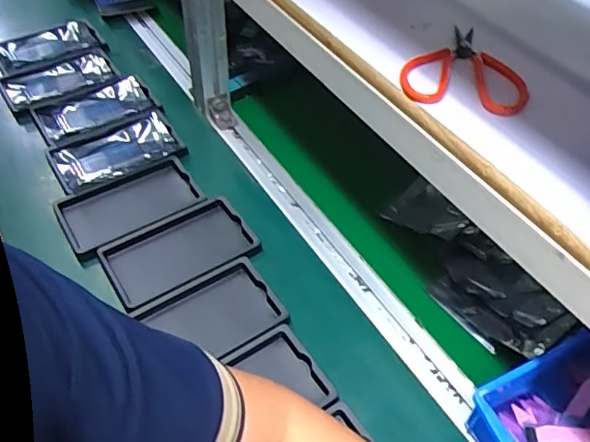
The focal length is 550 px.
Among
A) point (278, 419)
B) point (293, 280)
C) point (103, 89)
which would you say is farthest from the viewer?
point (103, 89)

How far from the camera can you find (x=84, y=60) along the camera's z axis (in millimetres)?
809

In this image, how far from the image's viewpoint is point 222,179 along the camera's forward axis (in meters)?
0.69

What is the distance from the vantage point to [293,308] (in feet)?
1.90

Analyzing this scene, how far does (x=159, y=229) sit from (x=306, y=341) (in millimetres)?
217

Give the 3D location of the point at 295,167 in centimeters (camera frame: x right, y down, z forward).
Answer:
(0.1, -7.4, 74.9)

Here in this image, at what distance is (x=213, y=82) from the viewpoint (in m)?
0.75

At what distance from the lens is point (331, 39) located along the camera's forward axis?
50.0cm

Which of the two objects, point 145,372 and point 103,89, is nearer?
point 145,372

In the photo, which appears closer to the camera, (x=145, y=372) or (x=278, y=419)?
(x=145, y=372)

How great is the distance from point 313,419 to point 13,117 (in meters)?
0.61

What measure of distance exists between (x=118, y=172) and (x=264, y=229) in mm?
196

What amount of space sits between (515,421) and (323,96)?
1.479 ft

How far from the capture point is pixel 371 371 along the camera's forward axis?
1.737ft

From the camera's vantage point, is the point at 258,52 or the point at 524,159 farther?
the point at 258,52

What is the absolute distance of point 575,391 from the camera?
515 millimetres

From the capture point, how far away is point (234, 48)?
862mm

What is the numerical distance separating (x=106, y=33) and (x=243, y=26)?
0.23 m

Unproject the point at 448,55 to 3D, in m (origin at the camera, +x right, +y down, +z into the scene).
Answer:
(0.132, -0.143, 0.473)

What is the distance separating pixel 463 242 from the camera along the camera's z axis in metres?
0.62

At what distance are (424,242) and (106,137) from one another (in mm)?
424

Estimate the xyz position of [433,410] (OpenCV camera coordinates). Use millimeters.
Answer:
(128, 175, 506)

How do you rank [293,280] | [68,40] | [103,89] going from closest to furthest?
[293,280]
[103,89]
[68,40]
